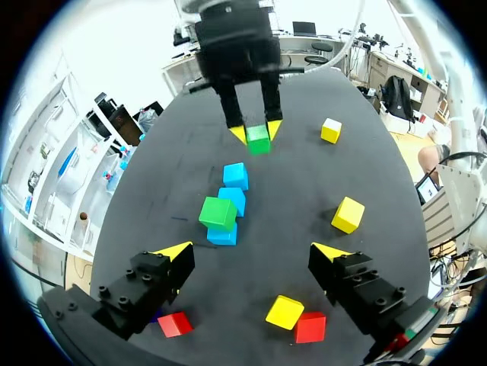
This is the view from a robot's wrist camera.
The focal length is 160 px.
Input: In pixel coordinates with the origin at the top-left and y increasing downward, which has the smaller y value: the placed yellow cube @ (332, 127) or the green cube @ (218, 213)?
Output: the placed yellow cube
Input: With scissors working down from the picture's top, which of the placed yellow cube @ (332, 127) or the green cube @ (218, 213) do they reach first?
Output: the placed yellow cube
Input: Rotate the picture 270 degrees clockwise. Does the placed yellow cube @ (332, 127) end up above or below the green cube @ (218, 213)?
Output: above
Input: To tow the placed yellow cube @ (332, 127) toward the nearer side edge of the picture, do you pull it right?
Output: yes
